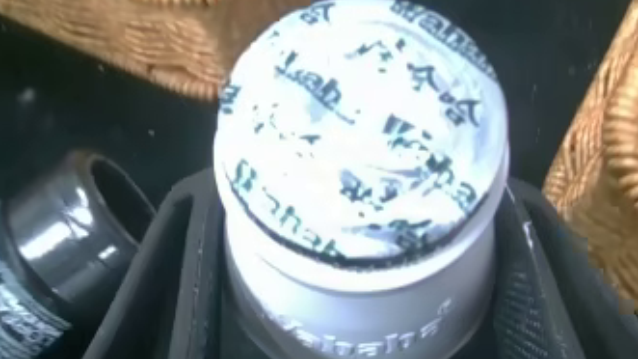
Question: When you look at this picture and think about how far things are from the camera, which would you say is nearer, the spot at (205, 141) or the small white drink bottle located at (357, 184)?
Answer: The small white drink bottle located at (357, 184).

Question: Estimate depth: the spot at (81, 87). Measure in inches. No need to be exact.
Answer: 10 in.

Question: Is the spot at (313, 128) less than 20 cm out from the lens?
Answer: Yes.

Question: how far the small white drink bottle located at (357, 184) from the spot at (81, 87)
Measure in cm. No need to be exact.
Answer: 19 cm.

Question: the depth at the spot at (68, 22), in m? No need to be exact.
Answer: 0.23 m.

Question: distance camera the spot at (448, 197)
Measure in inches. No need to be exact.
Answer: 3 in.

